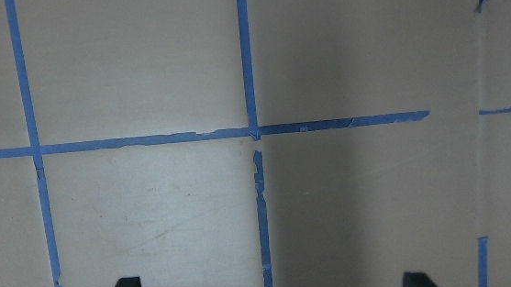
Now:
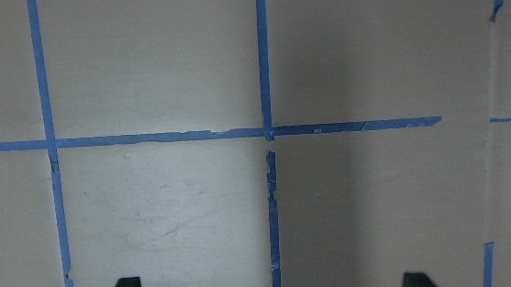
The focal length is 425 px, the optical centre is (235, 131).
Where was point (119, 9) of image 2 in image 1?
[99, 12]
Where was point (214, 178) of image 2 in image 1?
[201, 180]
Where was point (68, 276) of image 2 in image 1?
[58, 283]
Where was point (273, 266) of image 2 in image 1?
[264, 267]
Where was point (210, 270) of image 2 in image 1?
[201, 272]
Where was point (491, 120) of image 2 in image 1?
[480, 112]
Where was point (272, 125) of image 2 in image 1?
[258, 124]
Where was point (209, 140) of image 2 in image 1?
[195, 142]
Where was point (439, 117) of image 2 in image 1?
[427, 111]
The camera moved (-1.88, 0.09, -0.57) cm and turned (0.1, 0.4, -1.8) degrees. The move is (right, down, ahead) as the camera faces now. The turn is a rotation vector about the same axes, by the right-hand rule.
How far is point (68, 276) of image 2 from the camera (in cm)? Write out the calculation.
In image 1: (58, 283)
Lens distortion: small
Without the rotation = (58, 283) rotated by (-0.1, -0.4, 1.8) degrees = (50, 279)
Shift in x = 50 − 68 = -18 px
Pixels from centre = 50 − 235 = -185 px
Depth = (focal length × move right − pixels from centre × move ahead) / shift = (425 × (-1.88) − (-185) × (-0.57)) / (-18) = (-799 − 105.45) / (-18) = -904.45 / (-18) = 50.2 cm
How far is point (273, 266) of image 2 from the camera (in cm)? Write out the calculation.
In image 1: (264, 267)
Lens distortion: small
Without the rotation = (264, 267) rotated by (-0.1, -0.4, 1.8) degrees = (257, 269)
Shift in x = 257 − 273 = -16 px
Pixels from centre = 257 − 235 = 22 px
Depth = (focal length × move right − pixels from centre × move ahead) / shift = (425 × (-1.88) − 22 × (-0.57)) / (-16) = (-799 − (-12.54)) / (-16) = -786.46 / (-16) = 49.2 cm
